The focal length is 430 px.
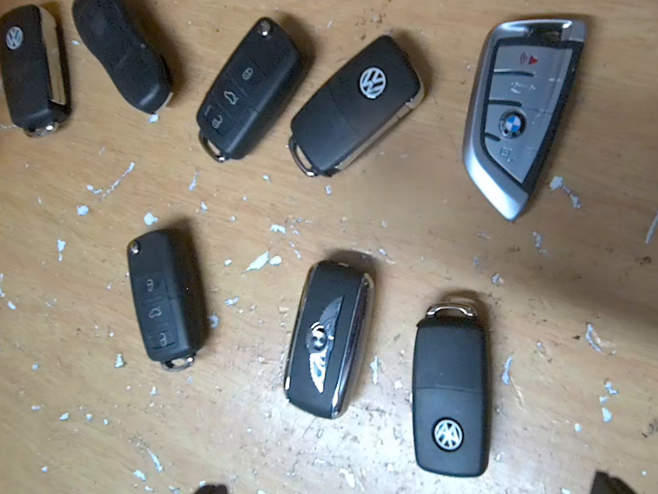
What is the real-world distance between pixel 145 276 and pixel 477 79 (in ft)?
0.616

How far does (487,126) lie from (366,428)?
0.142 meters

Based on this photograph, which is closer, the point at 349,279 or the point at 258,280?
the point at 349,279

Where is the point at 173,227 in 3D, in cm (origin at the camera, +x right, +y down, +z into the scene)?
(-8.4, -1.0, 25.7)

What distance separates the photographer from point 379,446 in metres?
0.204

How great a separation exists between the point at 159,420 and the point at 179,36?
0.654 ft

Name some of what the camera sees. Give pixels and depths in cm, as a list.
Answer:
- Volkswagen key fob (450, 398): 17.3 cm

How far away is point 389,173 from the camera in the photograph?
205mm

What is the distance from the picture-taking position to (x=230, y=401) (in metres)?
0.239

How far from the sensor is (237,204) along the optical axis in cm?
24.0

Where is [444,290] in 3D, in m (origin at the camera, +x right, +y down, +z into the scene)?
(0.055, 0.019, 0.192)

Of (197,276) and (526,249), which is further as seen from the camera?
(197,276)

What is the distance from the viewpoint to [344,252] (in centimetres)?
21.4

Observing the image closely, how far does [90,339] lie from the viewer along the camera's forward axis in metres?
0.280

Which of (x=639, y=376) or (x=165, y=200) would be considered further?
(x=165, y=200)

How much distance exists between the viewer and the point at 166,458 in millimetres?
256

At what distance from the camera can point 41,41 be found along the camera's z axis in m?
0.279

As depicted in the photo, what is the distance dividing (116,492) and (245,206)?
0.175 metres
